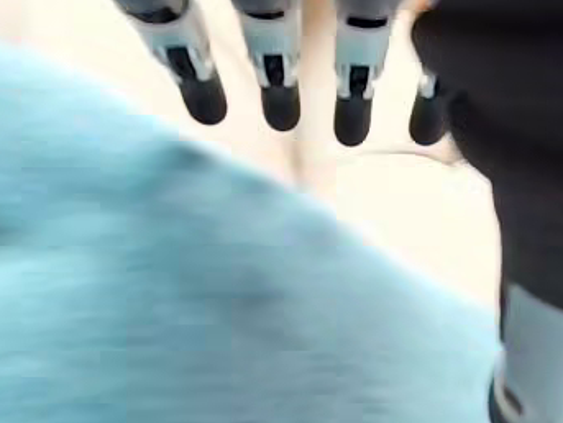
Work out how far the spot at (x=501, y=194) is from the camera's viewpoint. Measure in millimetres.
I'd say 59 mm.
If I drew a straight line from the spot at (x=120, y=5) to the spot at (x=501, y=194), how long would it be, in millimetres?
About 85 mm, straight-line.
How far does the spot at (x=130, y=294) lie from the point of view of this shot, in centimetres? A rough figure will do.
I'd say 13 cm.
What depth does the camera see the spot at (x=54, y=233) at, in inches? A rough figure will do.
5 in, roughly.
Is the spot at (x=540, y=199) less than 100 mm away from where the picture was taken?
Yes
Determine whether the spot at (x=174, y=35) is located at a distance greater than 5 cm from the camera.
Yes
